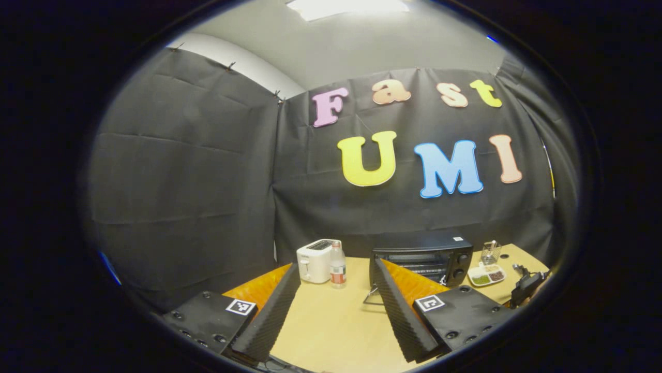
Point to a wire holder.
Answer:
(490, 253)

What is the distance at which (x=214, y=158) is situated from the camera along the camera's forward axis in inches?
31.36

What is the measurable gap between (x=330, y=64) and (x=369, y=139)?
89.11 inches

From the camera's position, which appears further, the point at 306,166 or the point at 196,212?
the point at 306,166

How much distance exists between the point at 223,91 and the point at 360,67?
7.342 ft

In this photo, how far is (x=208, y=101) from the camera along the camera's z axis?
28.59 inches

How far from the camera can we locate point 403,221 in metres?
0.806

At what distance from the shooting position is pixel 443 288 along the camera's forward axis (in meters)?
0.074

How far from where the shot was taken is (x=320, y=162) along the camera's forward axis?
104.2 centimetres

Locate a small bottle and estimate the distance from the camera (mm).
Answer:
(337, 269), 568 mm

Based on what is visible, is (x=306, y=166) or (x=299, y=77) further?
(x=299, y=77)

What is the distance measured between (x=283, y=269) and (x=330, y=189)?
2.804ft

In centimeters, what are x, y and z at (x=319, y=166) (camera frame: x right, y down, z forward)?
(-7.6, -17.0, 103.9)

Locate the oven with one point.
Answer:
(421, 259)

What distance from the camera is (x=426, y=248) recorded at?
1.453 feet

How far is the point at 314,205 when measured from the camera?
1.015 meters

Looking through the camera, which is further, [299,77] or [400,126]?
[299,77]

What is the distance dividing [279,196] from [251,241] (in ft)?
1.312

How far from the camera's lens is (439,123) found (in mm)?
748

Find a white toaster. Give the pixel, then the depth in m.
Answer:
(314, 260), 0.611 m

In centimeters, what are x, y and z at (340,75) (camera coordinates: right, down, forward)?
(15.2, -224.7, 221.6)
